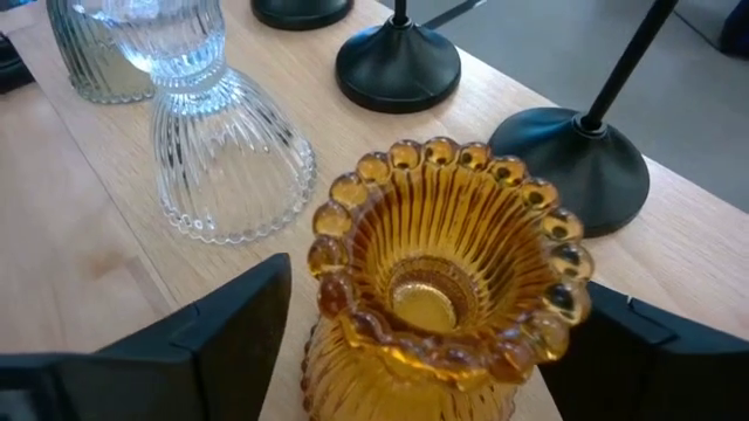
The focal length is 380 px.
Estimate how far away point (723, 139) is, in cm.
146.6
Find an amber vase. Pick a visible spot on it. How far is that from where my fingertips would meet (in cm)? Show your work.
Where the fingertips would meet: at (409, 276), depth ≈ 10.9 cm
Amber vase: at (451, 263), depth ≈ 9.0 cm
Forward = object depth - fingertip depth = 9.0 - 10.9 = -1.9 cm
Right of the fingertips ≈ 0.8 cm
Down from the fingertips ≈ -0.6 cm
Straight-line distance = √(forward² + right² + down²) = √((-1.9)² + 0.8² + (-0.6)²) = 2.1 cm
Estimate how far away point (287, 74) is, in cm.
21.2
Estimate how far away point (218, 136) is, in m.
0.136
